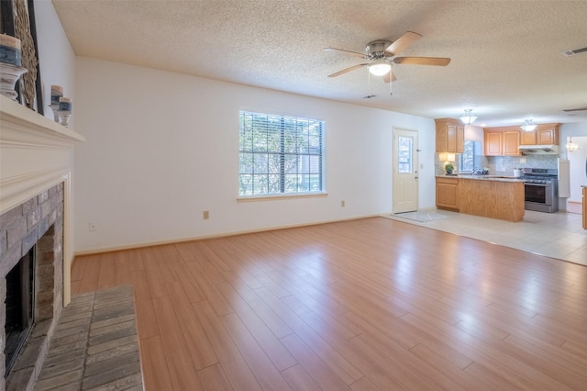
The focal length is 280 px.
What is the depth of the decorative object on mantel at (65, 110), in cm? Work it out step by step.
Opposite edges: (65, 97), (64, 126)
Actual size: about 18.8 cm
Size in pixels = sqrt((65 - 64)^2 + (126 - 97)^2) = 29 px
Distance = focal length * actual size / size in pixels = 280 * 18.8 / 29 = 181.5 cm
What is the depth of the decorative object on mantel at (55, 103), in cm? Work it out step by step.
Opposite edges: (57, 85), (54, 121)
Actual size: about 23.3 cm
Size in pixels = sqrt((57 - 54)^2 + (121 - 85)^2) = 36 px
Distance = focal length * actual size / size in pixels = 280 * 23.3 / 36 = 181.2 cm
